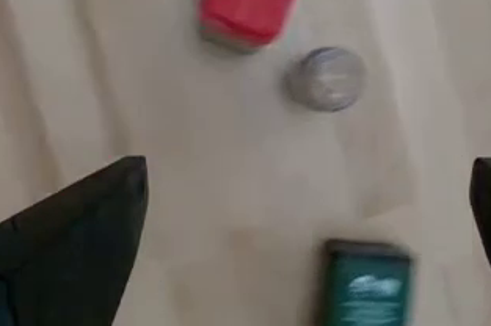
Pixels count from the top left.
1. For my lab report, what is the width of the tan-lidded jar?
About 3.9 cm.
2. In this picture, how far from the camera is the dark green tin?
About 32.5 cm.
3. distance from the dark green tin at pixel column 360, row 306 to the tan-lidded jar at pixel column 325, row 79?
About 15.1 cm.
